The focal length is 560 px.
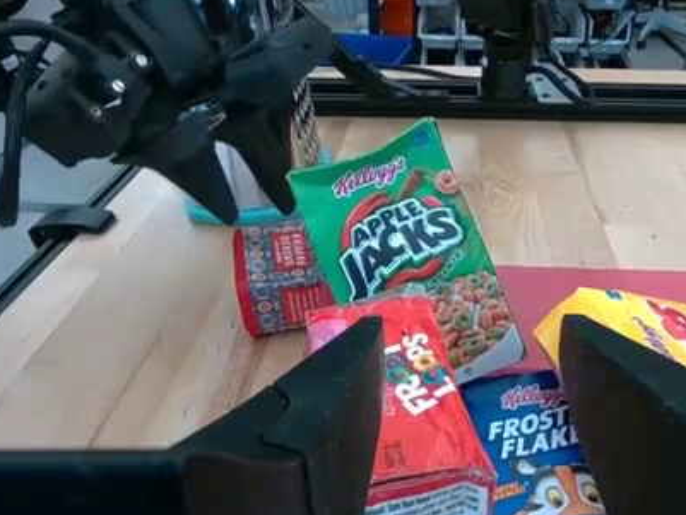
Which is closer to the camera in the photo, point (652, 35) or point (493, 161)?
point (493, 161)

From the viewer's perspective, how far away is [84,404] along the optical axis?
0.324 meters

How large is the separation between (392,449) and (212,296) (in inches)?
10.45

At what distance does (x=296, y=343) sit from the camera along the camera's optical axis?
0.347 metres

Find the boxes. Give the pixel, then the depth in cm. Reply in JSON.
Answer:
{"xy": [553, 428], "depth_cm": 23.4}

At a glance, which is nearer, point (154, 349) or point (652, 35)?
point (154, 349)

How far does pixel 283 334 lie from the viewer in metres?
0.354

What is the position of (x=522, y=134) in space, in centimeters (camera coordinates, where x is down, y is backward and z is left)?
(-13.1, -56.6, -19.1)

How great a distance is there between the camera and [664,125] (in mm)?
560

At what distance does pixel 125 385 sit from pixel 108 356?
29mm

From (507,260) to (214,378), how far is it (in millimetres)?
213

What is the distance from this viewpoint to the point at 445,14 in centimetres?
200.4

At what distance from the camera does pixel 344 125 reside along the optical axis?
1.994 feet

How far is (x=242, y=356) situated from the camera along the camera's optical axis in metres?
0.342

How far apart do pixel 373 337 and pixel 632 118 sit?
0.593 m

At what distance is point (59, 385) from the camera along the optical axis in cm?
33.7

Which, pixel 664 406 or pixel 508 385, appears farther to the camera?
pixel 508 385

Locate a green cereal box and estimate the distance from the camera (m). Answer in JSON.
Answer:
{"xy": [401, 248], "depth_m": 0.250}

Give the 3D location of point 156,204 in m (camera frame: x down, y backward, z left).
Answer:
(-0.046, -0.498, 0.157)
